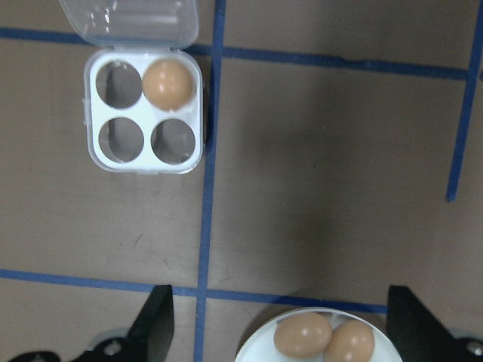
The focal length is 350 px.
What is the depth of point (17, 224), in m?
0.355
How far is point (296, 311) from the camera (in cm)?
34.5
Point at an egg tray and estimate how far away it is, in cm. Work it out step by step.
Location: (103, 116)
Edges: (143, 51), (143, 173)
Size in the image = 173 − 51 = 122 px
Actual size ≈ 10.5 cm
Depth = focal length × actual size / size in the image = 350 × 10.5 / 122 = 30.1 cm
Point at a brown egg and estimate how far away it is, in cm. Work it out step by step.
Location: (303, 335)
Edges: (274, 335), (331, 335)
Size in the image = 331 − 274 = 57 px
Actual size ≈ 5.5 cm
Depth = focal length × actual size / size in the image = 350 × 5.5 / 57 = 33.8 cm
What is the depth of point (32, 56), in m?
0.328
